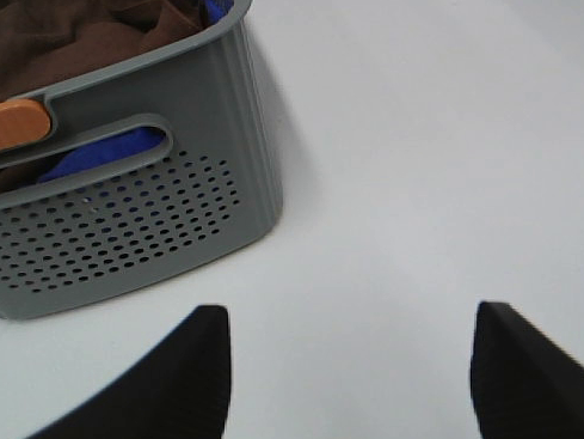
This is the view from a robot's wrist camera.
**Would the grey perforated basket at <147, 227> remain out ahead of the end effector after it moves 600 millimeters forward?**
no

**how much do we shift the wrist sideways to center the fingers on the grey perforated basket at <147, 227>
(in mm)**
128 millimeters left

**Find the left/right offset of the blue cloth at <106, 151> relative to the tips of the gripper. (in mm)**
136 millimeters left

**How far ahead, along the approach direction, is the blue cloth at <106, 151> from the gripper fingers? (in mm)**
~227 millimeters

